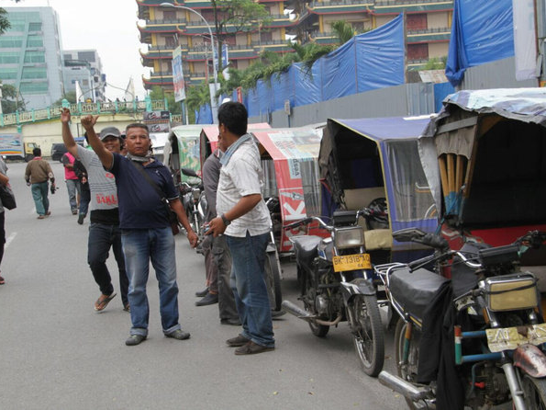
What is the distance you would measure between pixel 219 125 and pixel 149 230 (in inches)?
50.7

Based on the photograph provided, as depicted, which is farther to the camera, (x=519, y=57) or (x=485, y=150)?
(x=519, y=57)

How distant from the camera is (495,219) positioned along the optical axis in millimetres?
5413

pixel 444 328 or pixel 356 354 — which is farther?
pixel 356 354

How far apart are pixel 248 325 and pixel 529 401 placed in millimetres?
2890

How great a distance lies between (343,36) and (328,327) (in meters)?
14.6

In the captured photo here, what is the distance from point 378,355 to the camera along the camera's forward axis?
15.4 ft

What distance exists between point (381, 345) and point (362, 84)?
1187 centimetres

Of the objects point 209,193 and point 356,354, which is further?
point 209,193

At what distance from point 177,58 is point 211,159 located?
36061 mm

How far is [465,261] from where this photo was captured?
11.4 ft

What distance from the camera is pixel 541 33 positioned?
6490 mm

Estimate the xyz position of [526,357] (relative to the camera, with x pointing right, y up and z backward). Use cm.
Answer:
(117, -70, -305)

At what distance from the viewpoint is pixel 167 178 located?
6.10m

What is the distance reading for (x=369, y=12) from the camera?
6046 cm

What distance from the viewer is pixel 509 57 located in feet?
31.2

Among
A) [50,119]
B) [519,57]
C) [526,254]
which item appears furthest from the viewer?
[50,119]

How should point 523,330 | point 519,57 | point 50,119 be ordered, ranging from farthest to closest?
1. point 50,119
2. point 519,57
3. point 523,330

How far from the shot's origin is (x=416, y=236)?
12.8 feet

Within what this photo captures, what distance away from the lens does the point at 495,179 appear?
5444 mm

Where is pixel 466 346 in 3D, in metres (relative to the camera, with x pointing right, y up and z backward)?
(1.01, -0.74, -3.44)

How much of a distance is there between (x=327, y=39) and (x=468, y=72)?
49.4 m

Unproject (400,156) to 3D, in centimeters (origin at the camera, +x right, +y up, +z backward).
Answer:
(118, 45, -611)
